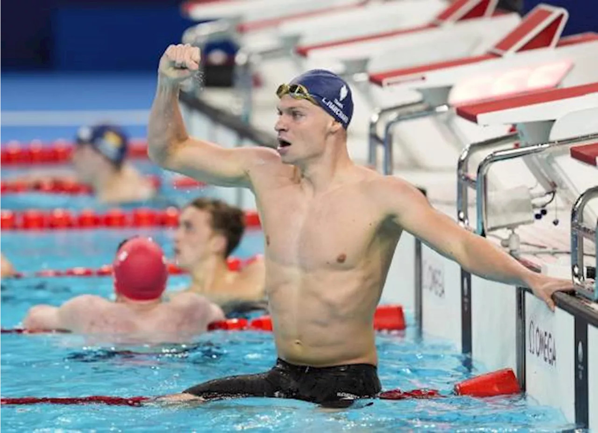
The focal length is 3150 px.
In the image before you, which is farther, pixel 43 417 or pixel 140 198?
pixel 140 198

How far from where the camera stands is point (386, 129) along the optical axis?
14.2m

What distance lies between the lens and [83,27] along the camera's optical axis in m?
38.4

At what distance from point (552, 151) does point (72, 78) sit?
27441 millimetres

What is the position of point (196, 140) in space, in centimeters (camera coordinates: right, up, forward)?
(-33, 25, 1029)

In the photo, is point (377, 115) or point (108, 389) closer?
point (108, 389)

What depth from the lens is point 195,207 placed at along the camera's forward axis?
13523 mm

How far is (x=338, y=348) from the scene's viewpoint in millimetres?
9727

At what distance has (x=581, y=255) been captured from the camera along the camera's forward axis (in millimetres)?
9453

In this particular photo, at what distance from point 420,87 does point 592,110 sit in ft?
12.3

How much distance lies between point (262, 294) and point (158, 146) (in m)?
3.73

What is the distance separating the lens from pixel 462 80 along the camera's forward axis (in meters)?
14.5

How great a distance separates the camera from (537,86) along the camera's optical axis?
13.6m

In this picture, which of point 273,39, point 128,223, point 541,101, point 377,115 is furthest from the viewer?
point 273,39

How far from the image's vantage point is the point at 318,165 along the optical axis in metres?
9.70

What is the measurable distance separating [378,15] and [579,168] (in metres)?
10.3

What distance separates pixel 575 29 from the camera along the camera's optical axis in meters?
17.3

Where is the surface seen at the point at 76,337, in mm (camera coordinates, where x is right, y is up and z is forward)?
(-865, -471, 12266)

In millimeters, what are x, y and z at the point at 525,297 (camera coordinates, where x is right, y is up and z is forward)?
(744, -265, 10375)

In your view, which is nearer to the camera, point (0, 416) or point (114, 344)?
point (0, 416)

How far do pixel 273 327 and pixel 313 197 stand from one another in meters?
0.43

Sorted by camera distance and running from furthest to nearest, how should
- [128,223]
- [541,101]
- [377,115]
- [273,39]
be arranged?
1. [273,39]
2. [128,223]
3. [377,115]
4. [541,101]

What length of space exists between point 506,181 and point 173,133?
9.45 feet
